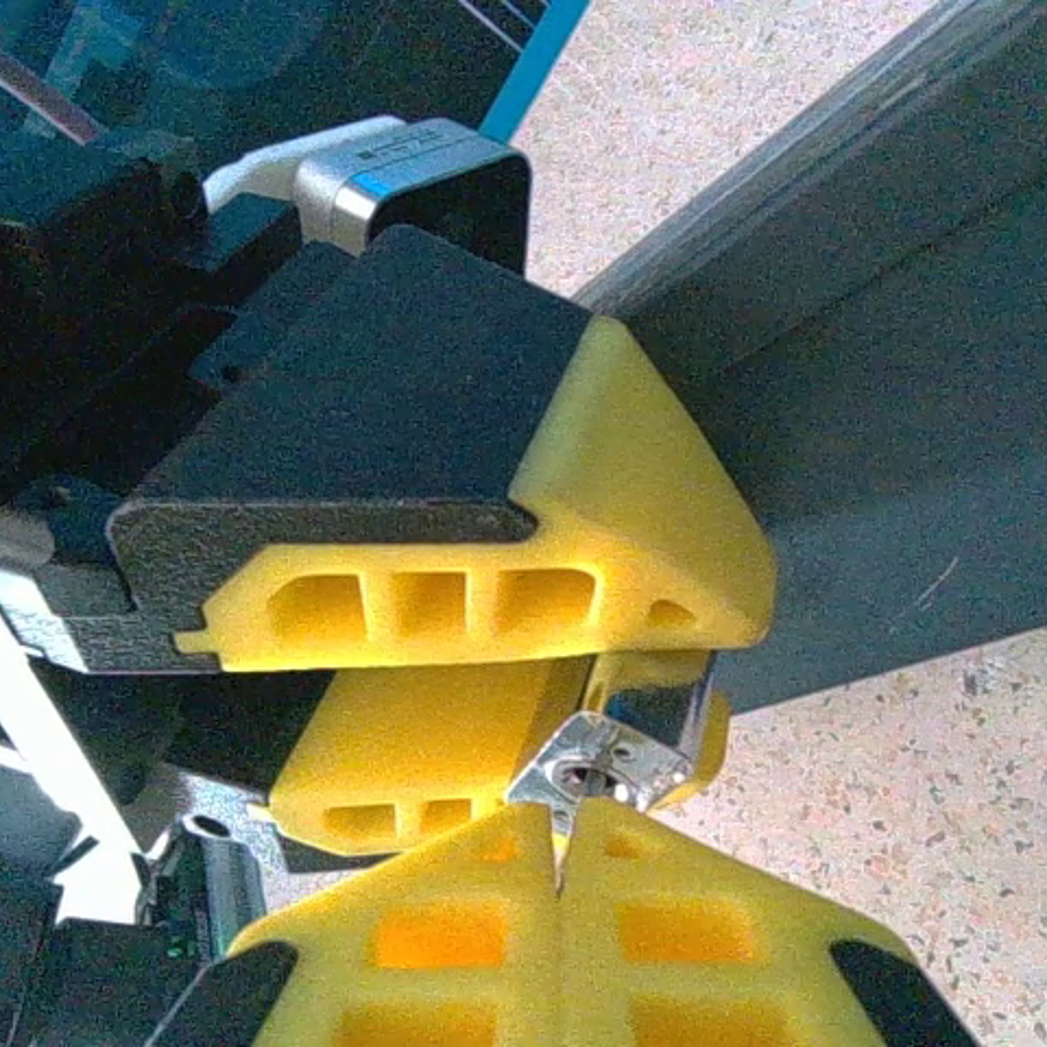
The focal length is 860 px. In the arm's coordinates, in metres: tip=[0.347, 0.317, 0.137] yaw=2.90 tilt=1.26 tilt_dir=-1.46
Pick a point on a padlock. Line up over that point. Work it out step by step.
Padlock: pixel (596, 768)
Where the gripper would land: (1044, 978)
Error right in the image ≈ 0.001 m
Error up in the image ≈ 0.010 m
Image right, in the arm's axes = (cos(yaw), sin(yaw)) = (cos(2.90), sin(2.90)) = (-0.971, 0.239)
Image up, in the arm's axes = (-sin(yaw), cos(yaw)) = (-0.239, -0.971)
Move = error right * image right + error up * image up = 0.001 * (-0.971, 0.239) + 0.010 * (-0.239, -0.971) = (-0.003, -0.009) m
Goal = tip + move = (0.347, 0.317) + (-0.003, -0.009) = (0.344, 0.308) m
Length of the move = sqrt((-0.003)^2 + (-0.009)^2) = 0.009 m
Lined up already (within 0.02 m)? 0.009 < 0.02, so yes
